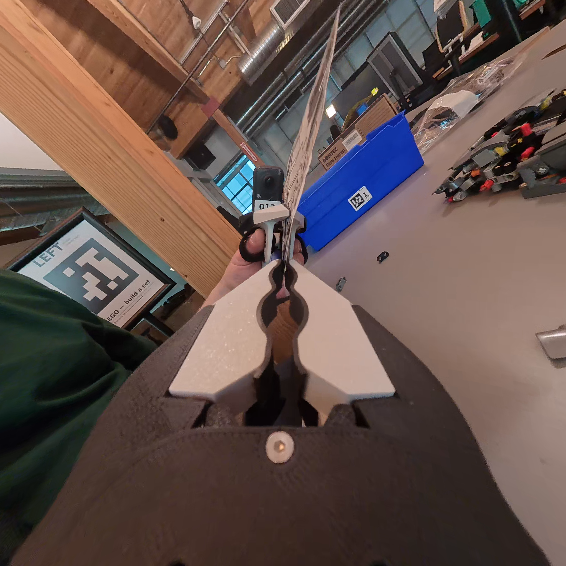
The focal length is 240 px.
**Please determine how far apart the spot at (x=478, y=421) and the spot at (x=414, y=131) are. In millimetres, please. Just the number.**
598

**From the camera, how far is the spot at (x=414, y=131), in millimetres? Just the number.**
520

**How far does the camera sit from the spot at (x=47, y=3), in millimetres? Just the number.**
2080

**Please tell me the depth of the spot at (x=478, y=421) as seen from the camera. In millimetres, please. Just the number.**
118

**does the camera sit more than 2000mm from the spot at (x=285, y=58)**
yes

